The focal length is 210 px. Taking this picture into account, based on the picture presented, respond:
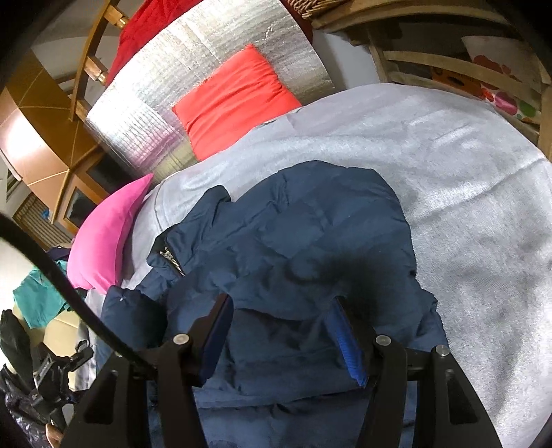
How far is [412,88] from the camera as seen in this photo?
29.2 centimetres

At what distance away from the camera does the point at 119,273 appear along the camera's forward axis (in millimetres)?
469

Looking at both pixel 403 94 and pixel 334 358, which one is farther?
pixel 403 94

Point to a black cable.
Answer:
(68, 286)

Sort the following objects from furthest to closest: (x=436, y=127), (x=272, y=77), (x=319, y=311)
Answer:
1. (x=272, y=77)
2. (x=436, y=127)
3. (x=319, y=311)

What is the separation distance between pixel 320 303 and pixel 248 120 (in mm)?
610

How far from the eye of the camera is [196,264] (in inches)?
10.68

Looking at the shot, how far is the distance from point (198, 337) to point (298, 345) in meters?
0.080

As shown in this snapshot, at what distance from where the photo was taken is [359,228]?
152mm

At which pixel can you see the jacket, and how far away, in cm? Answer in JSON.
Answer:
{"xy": [309, 214], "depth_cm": 19.5}

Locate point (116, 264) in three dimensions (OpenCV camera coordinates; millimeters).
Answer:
(-445, 58, 456)

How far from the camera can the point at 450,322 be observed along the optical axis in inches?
4.26

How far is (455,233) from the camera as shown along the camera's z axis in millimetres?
137

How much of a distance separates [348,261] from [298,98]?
79.9 centimetres

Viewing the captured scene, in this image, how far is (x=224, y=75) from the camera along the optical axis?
56.1cm

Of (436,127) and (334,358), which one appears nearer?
(334,358)

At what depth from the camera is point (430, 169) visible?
182mm

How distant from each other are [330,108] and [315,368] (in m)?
0.490

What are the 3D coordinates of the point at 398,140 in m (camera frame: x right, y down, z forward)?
(0.162, -0.139, 0.230)
